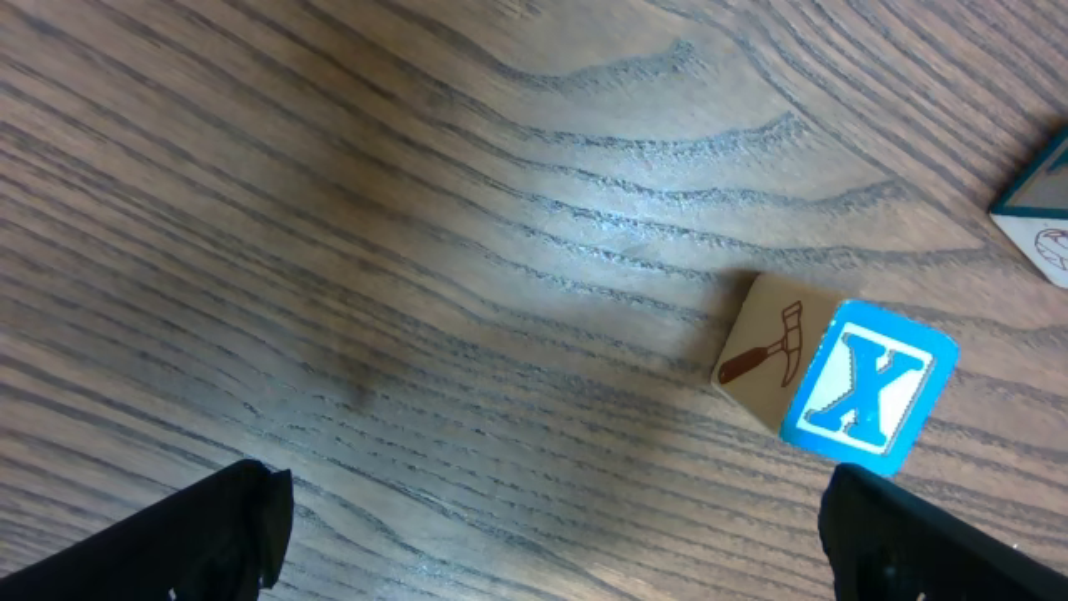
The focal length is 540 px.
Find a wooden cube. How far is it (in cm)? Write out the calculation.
Position in the image: (831, 366)
Endpoints: (803, 446), (861, 300)
Apparent size = sqrt((861 - 803)**2 + (446 - 300)**2) = 157 px
Physical size ~ 3.1 cm
Distance from the camera = focal length * physical size / apparent size = 540 * 3.1 / 157 = 10.7 cm
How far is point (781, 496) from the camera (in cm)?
14.6
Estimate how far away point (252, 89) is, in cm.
11.0
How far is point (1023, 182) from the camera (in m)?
0.131
